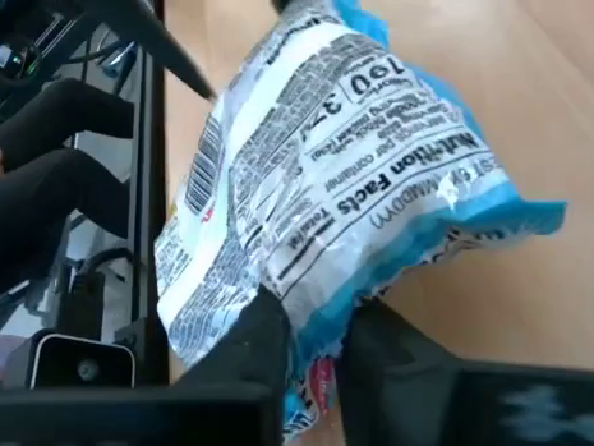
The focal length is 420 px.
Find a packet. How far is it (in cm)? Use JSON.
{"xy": [349, 185], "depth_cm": 8.7}
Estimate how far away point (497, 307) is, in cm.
11.2
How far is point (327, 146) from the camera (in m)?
0.09
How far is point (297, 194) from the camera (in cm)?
9.5
